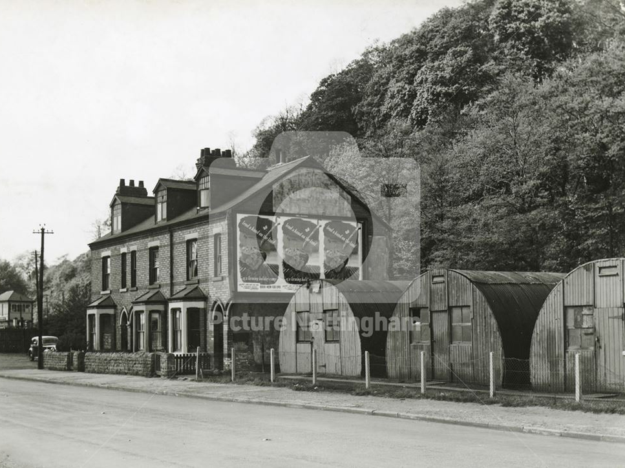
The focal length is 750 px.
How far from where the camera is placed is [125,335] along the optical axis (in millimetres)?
40875

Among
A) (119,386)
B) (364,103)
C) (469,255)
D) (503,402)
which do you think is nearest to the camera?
(503,402)

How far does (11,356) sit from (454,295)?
4404cm

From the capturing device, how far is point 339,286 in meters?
26.9

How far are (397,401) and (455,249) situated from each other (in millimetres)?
17297

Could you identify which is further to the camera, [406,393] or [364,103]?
[364,103]

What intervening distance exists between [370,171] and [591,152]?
13.3 meters

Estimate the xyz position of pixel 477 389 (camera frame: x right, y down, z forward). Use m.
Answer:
(4.43, 4.18, 20.05)

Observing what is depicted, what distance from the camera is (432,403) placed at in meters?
18.5

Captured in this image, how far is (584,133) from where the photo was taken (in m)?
32.2

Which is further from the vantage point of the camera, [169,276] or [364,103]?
[364,103]

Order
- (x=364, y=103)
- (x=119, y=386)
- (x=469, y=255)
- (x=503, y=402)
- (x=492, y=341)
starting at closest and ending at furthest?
(x=503, y=402) → (x=492, y=341) → (x=119, y=386) → (x=469, y=255) → (x=364, y=103)

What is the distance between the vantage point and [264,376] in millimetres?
26943

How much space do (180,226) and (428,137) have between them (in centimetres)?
1501

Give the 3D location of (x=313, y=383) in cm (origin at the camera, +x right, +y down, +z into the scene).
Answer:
(2, 468, 2344)

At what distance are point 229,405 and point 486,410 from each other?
7097mm

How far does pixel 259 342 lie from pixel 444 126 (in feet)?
59.4

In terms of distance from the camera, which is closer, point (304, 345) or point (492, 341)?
point (492, 341)

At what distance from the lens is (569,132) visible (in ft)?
109

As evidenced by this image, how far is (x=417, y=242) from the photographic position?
39.0 metres

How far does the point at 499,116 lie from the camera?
1474 inches

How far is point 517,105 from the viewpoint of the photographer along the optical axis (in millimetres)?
35346

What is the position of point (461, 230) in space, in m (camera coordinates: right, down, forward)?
(7.06, -0.15, 35.29)
